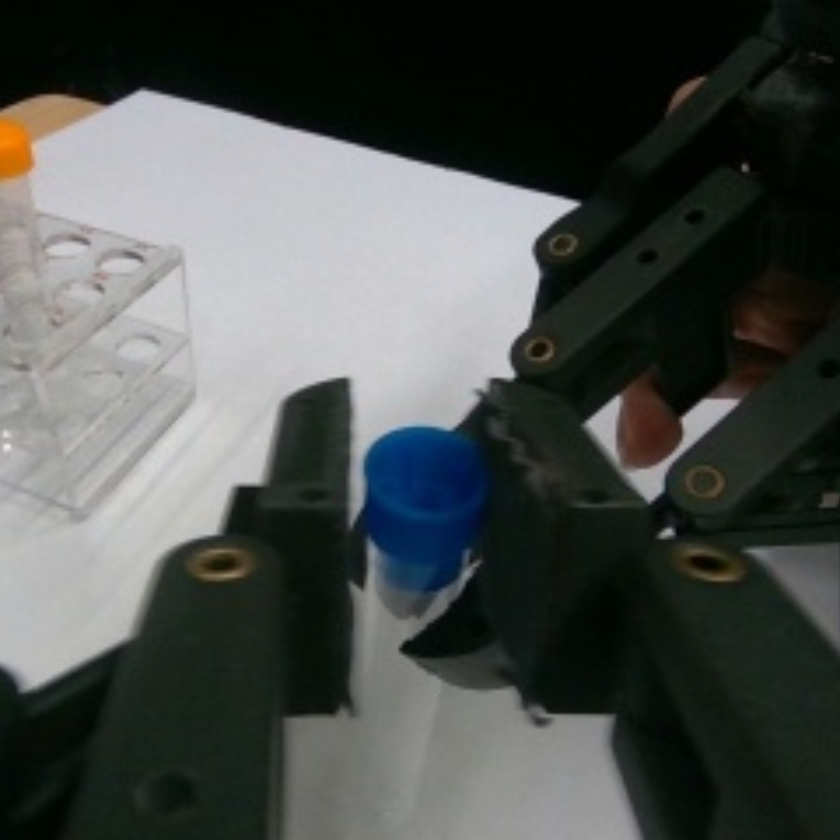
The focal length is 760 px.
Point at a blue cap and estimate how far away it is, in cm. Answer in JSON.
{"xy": [425, 467], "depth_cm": 10.2}
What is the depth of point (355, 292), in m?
0.397
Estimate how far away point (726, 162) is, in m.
0.141
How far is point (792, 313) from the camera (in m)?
0.150
